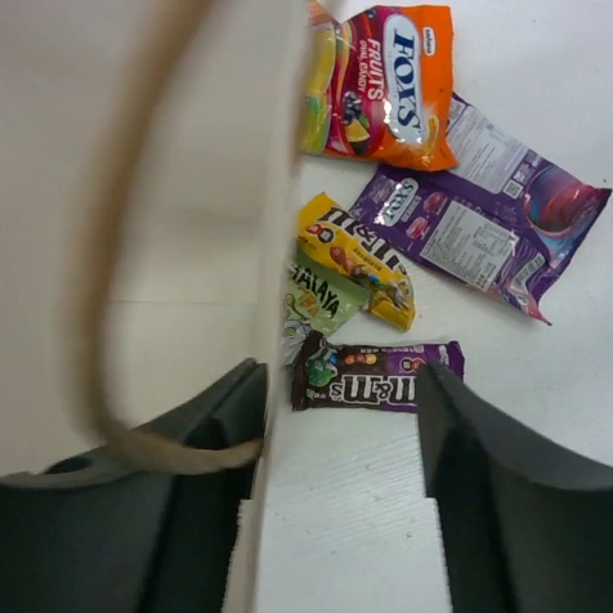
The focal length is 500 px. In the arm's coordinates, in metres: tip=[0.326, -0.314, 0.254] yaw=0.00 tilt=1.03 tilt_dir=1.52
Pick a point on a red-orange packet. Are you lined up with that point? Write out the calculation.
Red-orange packet: at (380, 80)
Going straight down, the gripper lands at: (321, 401)
Gap right in the picture ≈ 0.038 m
Gap up in the picture ≈ 0.233 m
Picture right, in the arm's axes = (cos(yaw), sin(yaw)) = (cos(0.00), sin(0.00)) = (1.000, 0.000)
Picture up, in the arm's axes = (-sin(yaw), cos(yaw)) = (0.000, 1.000)
Move = gap right × picture right + gap up × picture up = 0.038 × (1.000, 0.000) + 0.233 × (0.000, 1.000) = (0.038, 0.233) m
New position = tip + move = (0.326, -0.314) + (0.038, 0.233) = (0.364, -0.081) m
Distance to move = √(0.038² + 0.233²) = 0.236 m
Lined up (within 0.02 m)? 0.236 ≥ 0.02, so no
